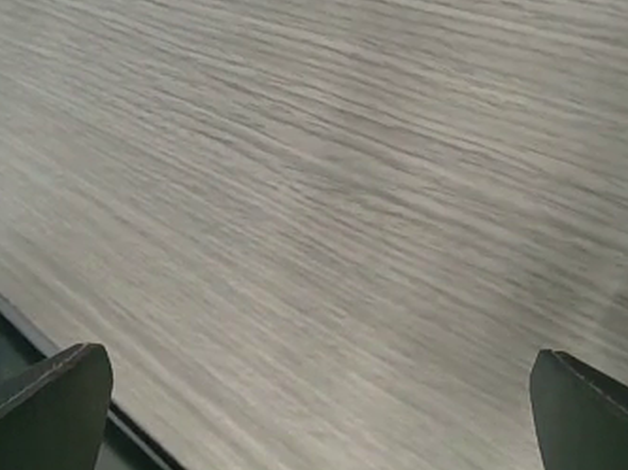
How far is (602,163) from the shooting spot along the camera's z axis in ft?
0.534

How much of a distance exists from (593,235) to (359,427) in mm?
89

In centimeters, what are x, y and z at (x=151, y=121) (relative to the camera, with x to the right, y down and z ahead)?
(-5.9, -4.1, 27.5)

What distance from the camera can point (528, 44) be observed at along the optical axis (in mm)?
174

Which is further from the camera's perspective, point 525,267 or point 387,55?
point 387,55

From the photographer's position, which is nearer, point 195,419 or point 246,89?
point 246,89

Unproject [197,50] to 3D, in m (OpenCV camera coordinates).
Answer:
(-0.040, -0.062, 0.256)

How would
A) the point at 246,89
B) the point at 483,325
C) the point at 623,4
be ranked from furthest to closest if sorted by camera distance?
1. the point at 246,89
2. the point at 483,325
3. the point at 623,4

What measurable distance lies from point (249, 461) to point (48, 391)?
0.138 metres

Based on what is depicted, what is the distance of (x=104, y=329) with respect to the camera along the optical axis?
303mm

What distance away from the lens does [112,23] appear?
0.949 ft

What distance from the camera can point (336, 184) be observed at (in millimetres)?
216

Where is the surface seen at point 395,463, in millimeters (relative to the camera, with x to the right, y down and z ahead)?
(23, 65, 204)

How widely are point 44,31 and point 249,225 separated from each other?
152mm

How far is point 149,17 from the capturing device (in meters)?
0.273

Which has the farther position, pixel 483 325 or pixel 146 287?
pixel 146 287

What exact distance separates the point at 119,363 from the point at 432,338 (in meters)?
0.151

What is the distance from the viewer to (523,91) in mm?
176

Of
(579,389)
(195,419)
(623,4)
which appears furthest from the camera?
(195,419)

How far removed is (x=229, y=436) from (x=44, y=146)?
16.0 cm

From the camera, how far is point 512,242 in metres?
0.178

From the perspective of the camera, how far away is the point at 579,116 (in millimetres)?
166

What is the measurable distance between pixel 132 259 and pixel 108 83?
0.227 feet
